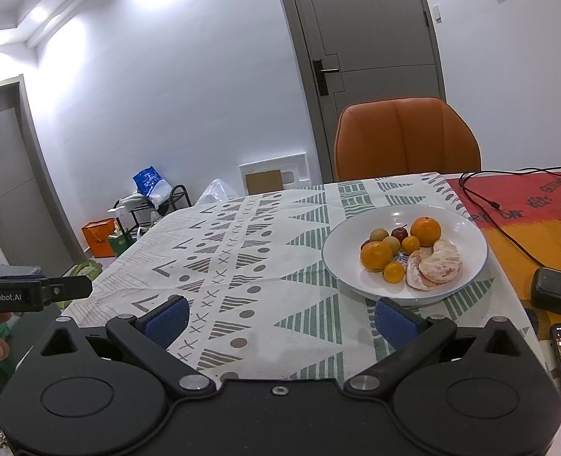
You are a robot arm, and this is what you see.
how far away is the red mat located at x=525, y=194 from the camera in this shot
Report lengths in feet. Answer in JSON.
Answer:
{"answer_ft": 1.4}
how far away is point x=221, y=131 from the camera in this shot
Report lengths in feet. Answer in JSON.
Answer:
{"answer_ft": 6.1}
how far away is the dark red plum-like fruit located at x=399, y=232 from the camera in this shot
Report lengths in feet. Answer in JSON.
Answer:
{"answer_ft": 1.2}
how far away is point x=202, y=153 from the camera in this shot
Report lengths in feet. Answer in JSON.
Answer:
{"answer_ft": 6.4}
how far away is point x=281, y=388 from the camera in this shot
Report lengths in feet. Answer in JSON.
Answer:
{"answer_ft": 0.2}
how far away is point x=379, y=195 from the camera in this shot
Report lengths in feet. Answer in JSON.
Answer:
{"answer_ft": 1.7}
